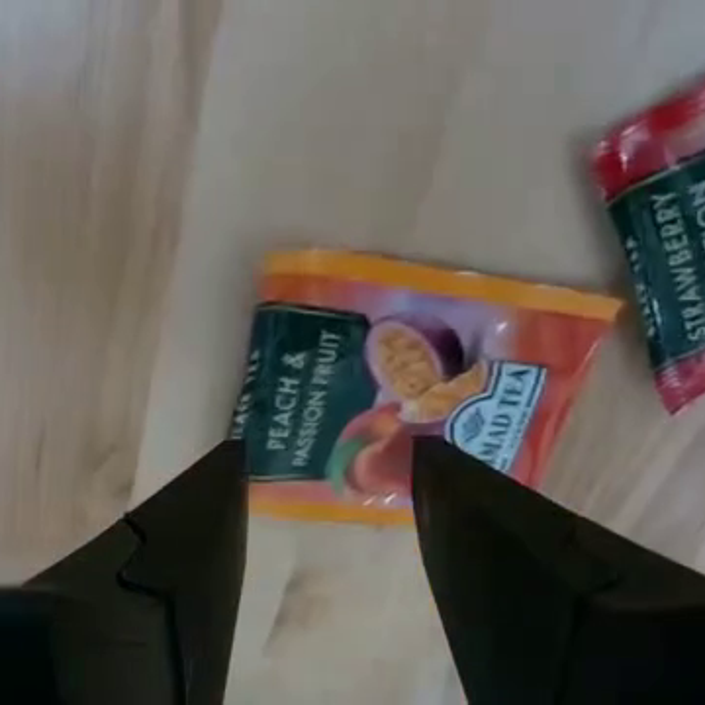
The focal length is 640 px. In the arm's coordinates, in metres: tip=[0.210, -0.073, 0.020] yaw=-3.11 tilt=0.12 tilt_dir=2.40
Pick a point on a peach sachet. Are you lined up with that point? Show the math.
Peach sachet: at (418, 384)
Going straight down, the gripper lands at: (309, 382)
Gap right in the picture ~ 0.025 m
Gap up in the picture ~ -0.003 m
Picture right, in the arm's axes = (cos(yaw), sin(yaw)) = (cos(-3.11), sin(-3.11)) = (-1.000, -0.032)
Picture up, in the arm's axes = (-sin(yaw), cos(yaw)) = (0.032, -1.000)
Move = gap right * picture right + gap up * picture up = 0.025 * (-1.000, -0.032) + (-0.003) * (0.032, -1.000) = (-0.025, 0.002) m
New position = tip + move = (0.210, -0.073) + (-0.025, 0.002) = (0.185, -0.071) m
Distance to move = sqrt((-0.025)**2 + 0.002**2) = 0.025 m
Lined up (within 0.02 m)? 0.025 >= 0.02, so no
